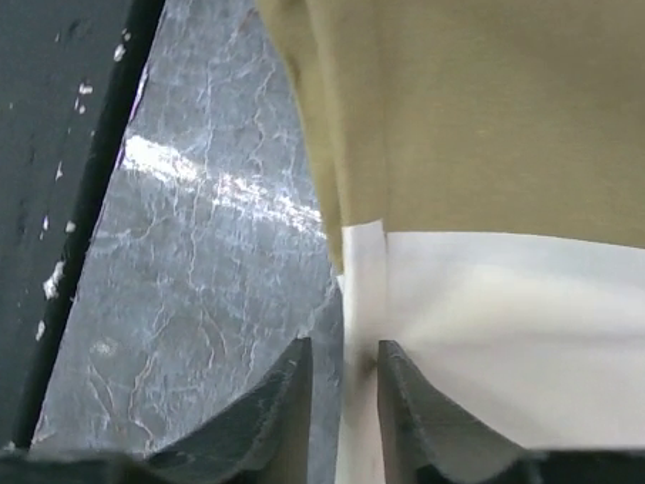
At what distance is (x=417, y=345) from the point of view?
0.497ft

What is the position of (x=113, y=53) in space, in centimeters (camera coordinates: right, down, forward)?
(-5.9, -5.3, 16.4)

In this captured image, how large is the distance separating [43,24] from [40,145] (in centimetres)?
3.4

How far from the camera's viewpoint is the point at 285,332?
0.549ft

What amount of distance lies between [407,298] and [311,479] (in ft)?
0.229

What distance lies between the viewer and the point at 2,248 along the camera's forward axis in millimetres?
179

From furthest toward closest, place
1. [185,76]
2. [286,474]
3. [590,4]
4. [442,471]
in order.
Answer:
[185,76]
[590,4]
[286,474]
[442,471]

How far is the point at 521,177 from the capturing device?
14.1 cm

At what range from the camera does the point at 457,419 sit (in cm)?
9.0

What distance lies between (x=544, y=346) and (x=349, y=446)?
6.3 cm

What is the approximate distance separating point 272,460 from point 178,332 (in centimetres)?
9.6

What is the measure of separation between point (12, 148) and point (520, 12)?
0.487ft

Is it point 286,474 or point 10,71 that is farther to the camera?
point 10,71

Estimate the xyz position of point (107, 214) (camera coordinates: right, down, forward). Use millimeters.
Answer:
(-65, -8, 172)

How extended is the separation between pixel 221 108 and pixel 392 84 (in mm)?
50

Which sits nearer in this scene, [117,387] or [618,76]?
[618,76]

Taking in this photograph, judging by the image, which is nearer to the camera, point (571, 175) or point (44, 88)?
point (571, 175)

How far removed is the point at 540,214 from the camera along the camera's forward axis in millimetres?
141

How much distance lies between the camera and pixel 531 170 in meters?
0.140

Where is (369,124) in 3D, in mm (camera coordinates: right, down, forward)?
(12, -30, 145)

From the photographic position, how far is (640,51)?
13.0 cm

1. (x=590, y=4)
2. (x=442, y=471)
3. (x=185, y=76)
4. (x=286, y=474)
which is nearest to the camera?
(x=442, y=471)

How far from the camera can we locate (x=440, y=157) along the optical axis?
14.3cm
